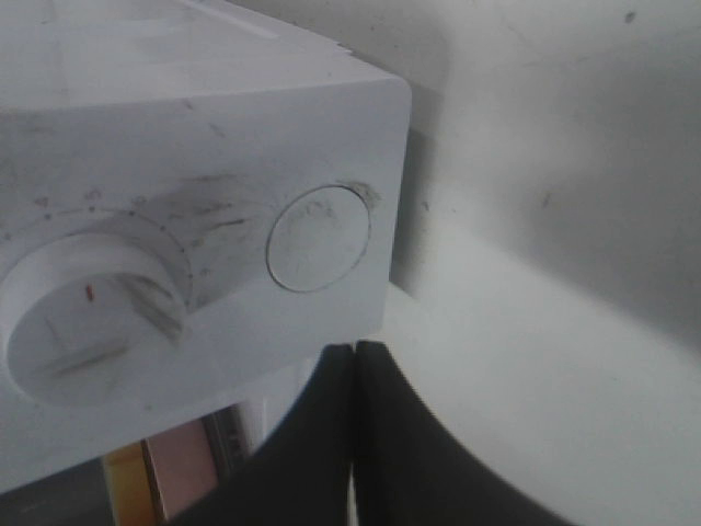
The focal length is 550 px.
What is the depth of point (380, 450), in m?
0.077
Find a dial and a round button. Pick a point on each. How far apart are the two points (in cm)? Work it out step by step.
Dial: at (82, 318), depth ≈ 11.2 cm
Round button: at (319, 237), depth ≈ 15.8 cm
Offset across the image ≈ 4.8 cm
Depth offset = 15.8 - 11.2 = 4.6 cm
Distance = √(offset across the image² + depth offset²) = √(4.8² + 4.6²) = 6.6 cm
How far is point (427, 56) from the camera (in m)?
0.170
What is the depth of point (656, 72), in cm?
11.4
